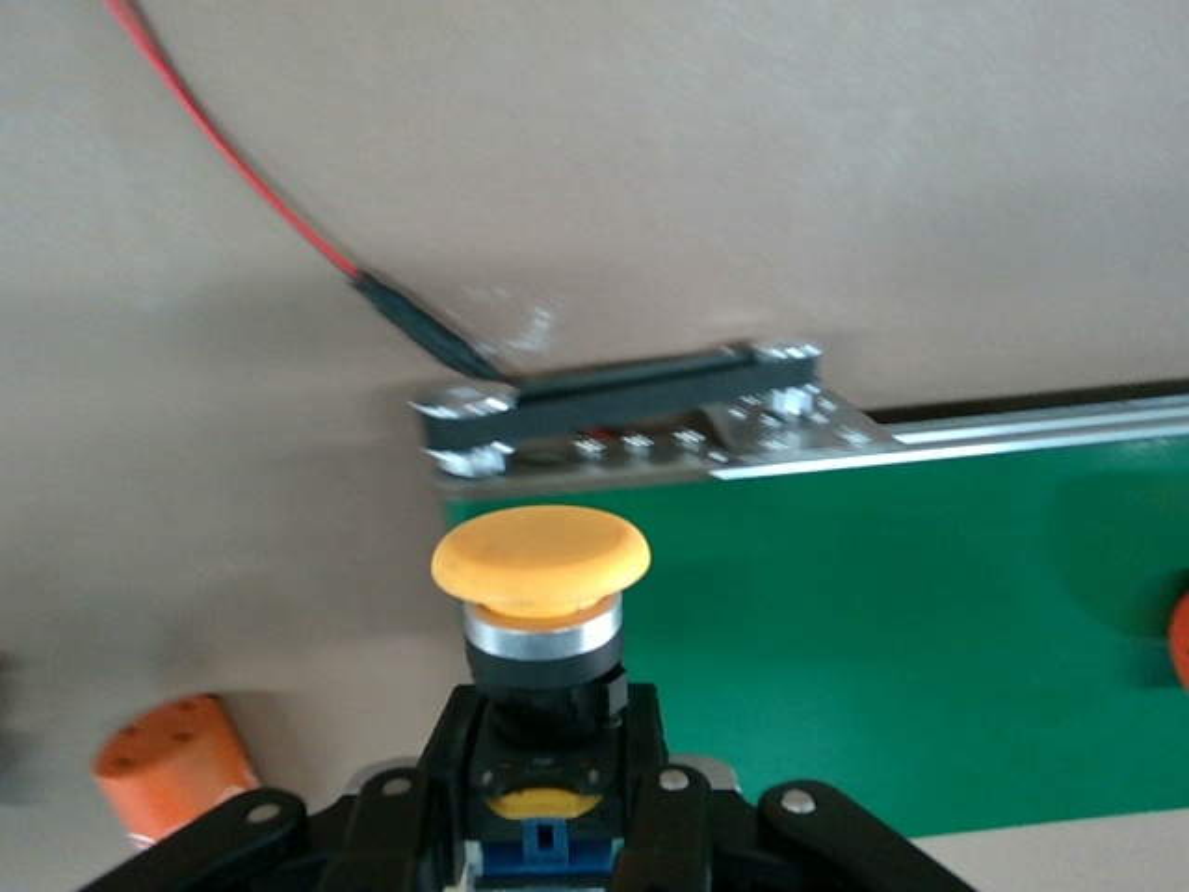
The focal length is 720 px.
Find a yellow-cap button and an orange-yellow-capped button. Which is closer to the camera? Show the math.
Yellow-cap button: at (543, 562), depth: about 12.6 cm
Orange-yellow-capped button: at (175, 760), depth: about 26.9 cm
Comparison: 12.6 < 26.9
Closer to the camera: yellow-cap button
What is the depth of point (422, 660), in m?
0.303
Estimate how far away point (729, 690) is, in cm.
23.1
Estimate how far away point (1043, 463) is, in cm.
20.9
